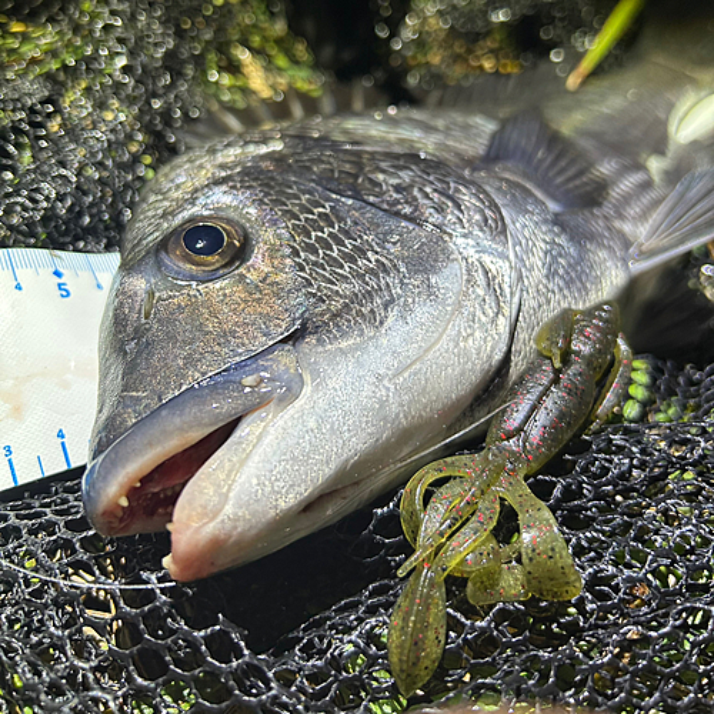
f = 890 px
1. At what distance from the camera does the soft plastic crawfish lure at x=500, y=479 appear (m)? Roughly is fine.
0.16 m
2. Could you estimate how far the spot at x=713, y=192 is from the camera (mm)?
214 mm
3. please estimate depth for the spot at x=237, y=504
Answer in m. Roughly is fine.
0.14 m
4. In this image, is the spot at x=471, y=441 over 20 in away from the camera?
no
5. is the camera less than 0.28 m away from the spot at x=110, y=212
yes
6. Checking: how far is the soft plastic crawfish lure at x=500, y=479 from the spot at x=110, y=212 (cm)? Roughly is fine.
12 cm
